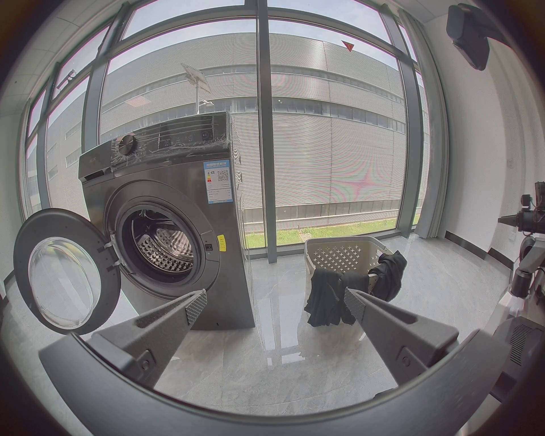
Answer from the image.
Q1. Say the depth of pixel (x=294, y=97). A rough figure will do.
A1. Approximately 84 centimeters.

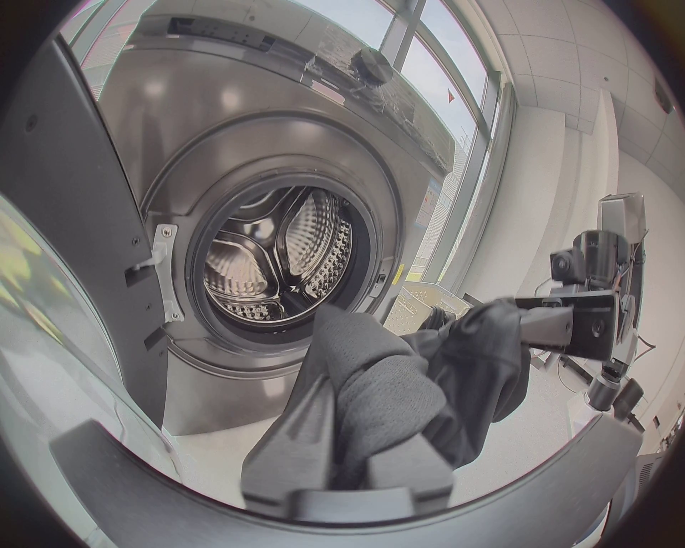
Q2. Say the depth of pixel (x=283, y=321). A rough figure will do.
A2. Approximately 39 centimeters.

